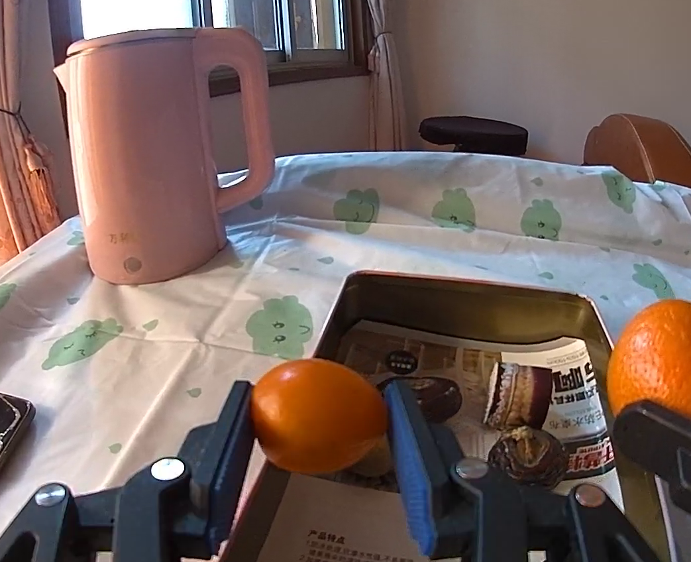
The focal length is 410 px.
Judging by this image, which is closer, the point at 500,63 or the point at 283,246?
the point at 283,246

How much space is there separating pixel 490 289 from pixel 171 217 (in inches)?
10.00

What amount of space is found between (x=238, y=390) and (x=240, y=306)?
0.607 feet

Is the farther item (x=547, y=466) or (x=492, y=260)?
(x=492, y=260)

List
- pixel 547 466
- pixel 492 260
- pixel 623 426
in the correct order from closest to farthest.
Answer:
pixel 623 426
pixel 547 466
pixel 492 260

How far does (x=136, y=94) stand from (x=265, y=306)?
0.195 meters

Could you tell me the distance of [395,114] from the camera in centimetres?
223.0

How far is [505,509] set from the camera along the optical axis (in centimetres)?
6.4

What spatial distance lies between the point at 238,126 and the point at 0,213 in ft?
3.055

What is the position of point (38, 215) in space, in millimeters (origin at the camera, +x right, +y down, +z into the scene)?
(-661, -147, 686)

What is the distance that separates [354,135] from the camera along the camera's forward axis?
2160 millimetres

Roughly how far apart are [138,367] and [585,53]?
2621 millimetres

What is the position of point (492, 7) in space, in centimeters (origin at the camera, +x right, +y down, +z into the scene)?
(91.0, -164.0, 191.8)

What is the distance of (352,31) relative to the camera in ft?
6.538

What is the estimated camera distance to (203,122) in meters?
0.314

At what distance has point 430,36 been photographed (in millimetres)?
2168

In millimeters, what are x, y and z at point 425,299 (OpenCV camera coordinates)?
(48, 11, 240)

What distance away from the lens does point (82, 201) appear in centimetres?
29.4

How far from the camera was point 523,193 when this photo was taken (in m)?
0.386

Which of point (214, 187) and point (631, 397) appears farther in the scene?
point (214, 187)

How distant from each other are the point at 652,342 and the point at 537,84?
253.9cm

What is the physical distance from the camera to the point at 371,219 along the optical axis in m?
0.386

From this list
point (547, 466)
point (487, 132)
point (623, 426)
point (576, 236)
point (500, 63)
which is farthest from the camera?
point (500, 63)
